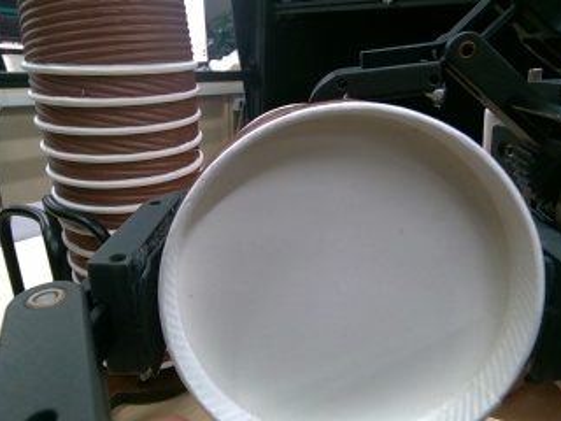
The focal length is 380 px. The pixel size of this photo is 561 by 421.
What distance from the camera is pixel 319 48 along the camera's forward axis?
1.447m

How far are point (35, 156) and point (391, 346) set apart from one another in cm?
158.3

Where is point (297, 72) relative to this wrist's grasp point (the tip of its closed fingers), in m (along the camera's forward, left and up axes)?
(1.423, -0.056, 0.557)

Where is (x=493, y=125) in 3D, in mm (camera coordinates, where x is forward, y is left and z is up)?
(173, -98, 39)

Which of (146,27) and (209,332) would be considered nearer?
(209,332)

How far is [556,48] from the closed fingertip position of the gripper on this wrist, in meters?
0.093

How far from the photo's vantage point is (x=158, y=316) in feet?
0.262

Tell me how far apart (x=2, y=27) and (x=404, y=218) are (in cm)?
189.5

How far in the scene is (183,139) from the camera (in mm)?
209

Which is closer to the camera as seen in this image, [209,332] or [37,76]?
[209,332]

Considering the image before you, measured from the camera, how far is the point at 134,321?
71 millimetres

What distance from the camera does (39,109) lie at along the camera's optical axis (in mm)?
194

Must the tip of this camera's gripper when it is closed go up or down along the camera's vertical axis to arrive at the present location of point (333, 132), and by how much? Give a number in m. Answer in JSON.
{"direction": "up", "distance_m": 0.017}

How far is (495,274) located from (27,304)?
0.086 metres

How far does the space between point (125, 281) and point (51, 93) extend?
6.18 inches

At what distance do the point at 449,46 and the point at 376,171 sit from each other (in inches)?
2.69

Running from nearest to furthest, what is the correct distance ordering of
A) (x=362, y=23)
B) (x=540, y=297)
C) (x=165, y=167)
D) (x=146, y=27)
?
1. (x=540, y=297)
2. (x=146, y=27)
3. (x=165, y=167)
4. (x=362, y=23)

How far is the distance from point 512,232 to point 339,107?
0.040 meters

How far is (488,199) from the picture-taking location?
7.2 cm

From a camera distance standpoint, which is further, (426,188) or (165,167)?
(165,167)

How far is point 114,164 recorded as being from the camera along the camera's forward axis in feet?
0.626

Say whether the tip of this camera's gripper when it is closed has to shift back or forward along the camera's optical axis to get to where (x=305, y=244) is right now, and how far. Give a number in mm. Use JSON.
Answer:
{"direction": "back", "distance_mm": 36}

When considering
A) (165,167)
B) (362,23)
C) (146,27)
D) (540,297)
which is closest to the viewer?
(540,297)

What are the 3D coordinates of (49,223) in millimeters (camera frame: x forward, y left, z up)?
(192, 116, -7)

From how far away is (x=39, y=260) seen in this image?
15.91 inches

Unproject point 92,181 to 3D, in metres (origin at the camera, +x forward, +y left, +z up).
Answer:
(0.194, 0.096, 0.015)

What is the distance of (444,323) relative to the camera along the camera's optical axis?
0.243ft
